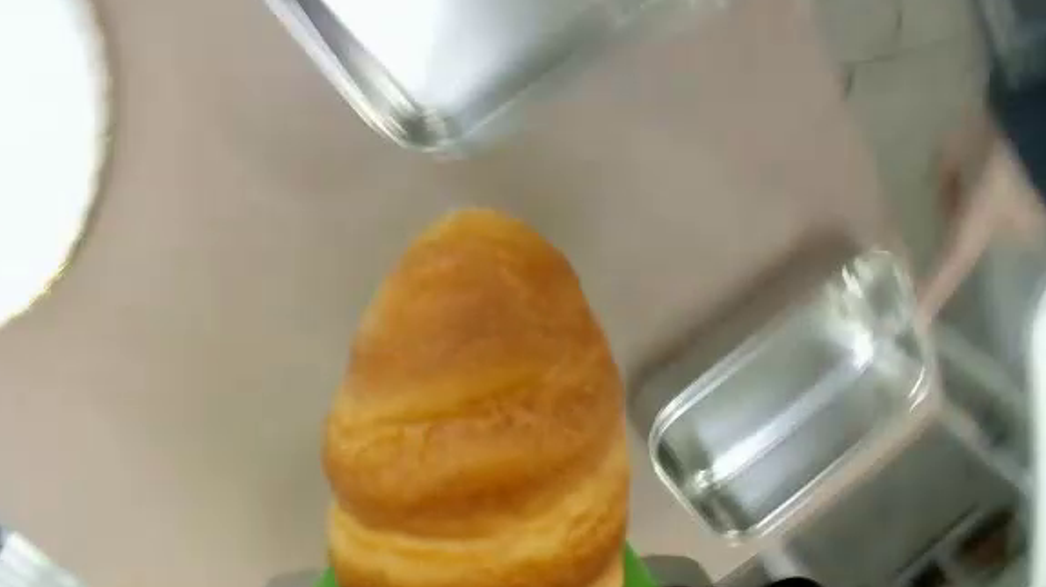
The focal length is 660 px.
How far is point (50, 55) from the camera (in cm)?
24.2
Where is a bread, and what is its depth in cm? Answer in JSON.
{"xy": [475, 446], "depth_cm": 8.6}
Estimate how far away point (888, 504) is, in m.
1.720
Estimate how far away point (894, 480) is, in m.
1.681
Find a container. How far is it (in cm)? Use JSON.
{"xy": [435, 26], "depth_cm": 27.4}
